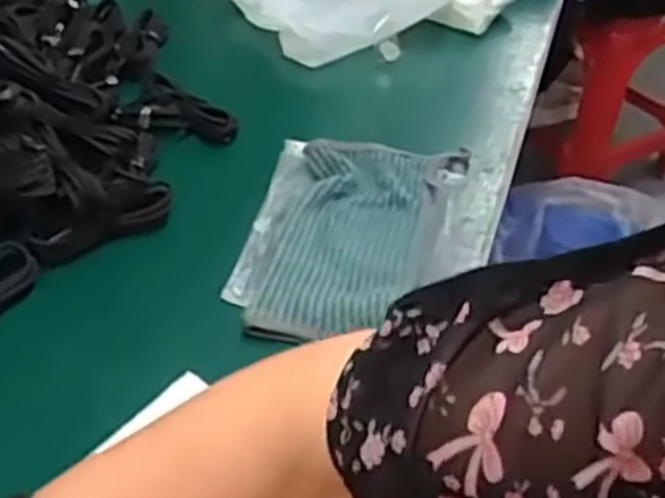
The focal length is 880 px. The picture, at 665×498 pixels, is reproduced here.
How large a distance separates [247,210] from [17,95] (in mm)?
218

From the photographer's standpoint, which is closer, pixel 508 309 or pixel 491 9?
pixel 508 309

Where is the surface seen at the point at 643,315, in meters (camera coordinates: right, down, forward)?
(0.090, 0.019, 0.265)

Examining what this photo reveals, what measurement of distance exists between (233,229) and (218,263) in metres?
0.043

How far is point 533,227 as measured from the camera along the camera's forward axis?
5.033 ft

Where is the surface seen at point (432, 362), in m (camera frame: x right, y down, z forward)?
(0.033, 0.037, 0.295)

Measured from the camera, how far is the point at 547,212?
1549mm

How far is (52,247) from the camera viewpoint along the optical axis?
0.604 meters

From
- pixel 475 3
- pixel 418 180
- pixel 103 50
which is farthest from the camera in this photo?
pixel 475 3

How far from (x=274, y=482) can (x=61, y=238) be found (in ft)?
1.139

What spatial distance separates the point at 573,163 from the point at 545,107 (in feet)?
0.672

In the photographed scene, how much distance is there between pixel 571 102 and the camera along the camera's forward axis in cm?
189.8

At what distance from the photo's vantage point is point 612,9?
5.528 feet

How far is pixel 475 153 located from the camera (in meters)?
0.751

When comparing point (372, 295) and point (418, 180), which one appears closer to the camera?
point (372, 295)

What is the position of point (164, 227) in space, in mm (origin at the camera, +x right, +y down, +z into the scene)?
(-128, -16, 664)

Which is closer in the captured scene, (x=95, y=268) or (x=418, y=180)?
(x=95, y=268)

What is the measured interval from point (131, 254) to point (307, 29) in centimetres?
32.2

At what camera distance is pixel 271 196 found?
26.40 inches

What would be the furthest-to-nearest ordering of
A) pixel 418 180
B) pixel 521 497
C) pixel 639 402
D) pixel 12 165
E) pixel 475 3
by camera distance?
pixel 475 3 → pixel 418 180 → pixel 12 165 → pixel 521 497 → pixel 639 402

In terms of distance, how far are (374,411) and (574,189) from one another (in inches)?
52.55

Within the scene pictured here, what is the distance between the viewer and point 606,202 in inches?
61.56

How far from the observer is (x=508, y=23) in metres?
0.935
